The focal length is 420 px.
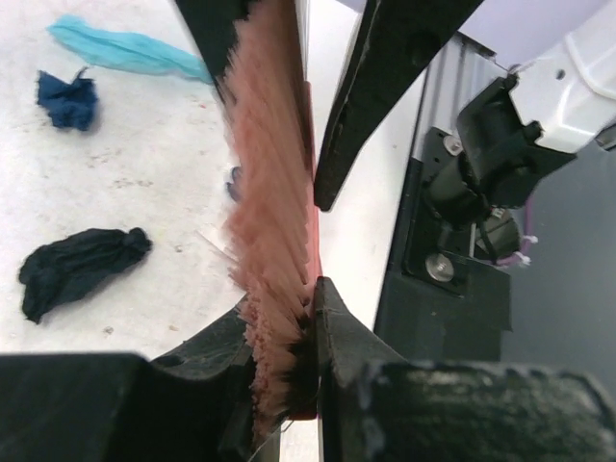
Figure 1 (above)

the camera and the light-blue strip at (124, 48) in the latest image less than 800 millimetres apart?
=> Yep
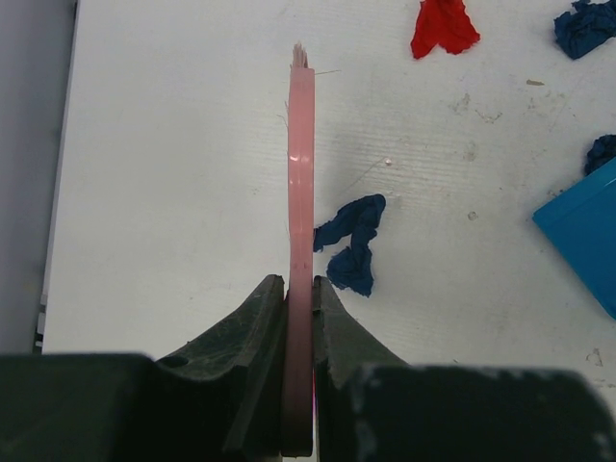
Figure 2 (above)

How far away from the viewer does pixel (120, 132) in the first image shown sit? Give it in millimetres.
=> 359
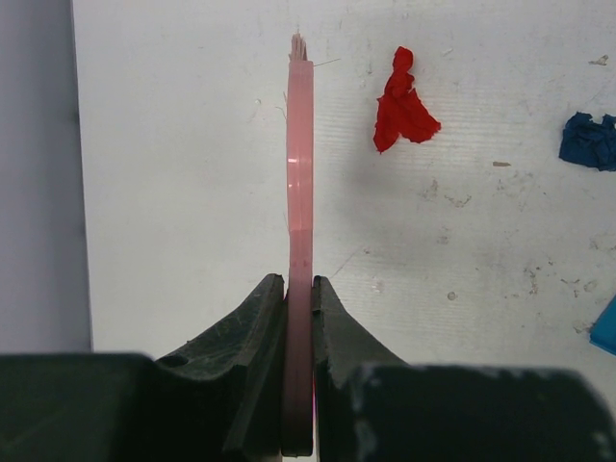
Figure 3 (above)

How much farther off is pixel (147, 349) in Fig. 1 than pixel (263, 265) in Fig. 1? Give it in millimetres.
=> 201
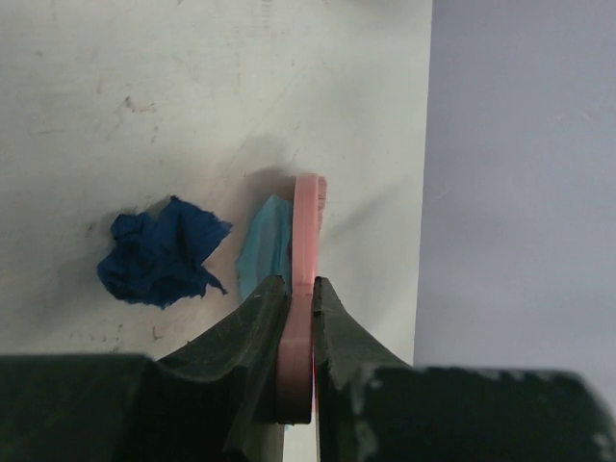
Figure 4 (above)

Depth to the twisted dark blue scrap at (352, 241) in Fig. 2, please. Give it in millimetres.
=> 334
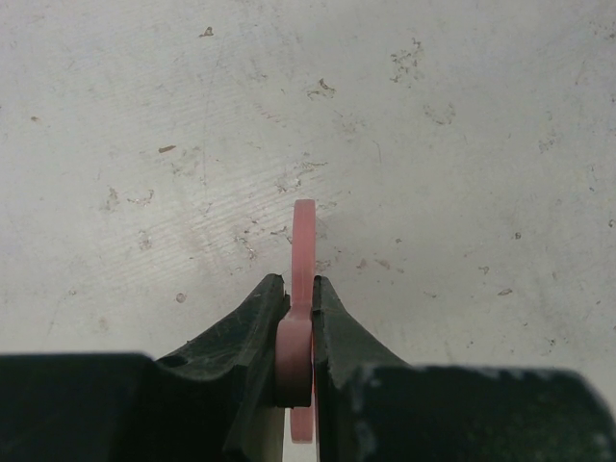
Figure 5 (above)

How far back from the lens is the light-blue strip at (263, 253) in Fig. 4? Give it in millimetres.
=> 219
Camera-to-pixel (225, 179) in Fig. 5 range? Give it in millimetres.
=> 310
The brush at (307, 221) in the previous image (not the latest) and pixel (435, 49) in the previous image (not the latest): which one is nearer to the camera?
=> brush at (307, 221) in the previous image (not the latest)
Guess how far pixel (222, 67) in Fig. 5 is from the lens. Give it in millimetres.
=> 313
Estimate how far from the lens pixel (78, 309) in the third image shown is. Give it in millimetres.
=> 473
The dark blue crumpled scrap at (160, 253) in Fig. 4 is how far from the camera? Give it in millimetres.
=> 162
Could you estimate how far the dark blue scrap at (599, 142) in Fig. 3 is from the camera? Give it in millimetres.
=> 277
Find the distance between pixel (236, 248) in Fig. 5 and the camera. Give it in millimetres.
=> 308
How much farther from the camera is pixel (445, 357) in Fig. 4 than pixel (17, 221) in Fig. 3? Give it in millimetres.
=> 141
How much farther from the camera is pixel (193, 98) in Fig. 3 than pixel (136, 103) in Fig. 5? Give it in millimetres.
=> 71
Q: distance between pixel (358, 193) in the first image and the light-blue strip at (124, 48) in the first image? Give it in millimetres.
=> 255
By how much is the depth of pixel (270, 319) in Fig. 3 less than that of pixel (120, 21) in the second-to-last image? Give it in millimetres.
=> 47
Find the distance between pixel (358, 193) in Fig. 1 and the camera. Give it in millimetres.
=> 419
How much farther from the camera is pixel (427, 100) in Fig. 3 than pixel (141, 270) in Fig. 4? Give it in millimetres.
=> 164
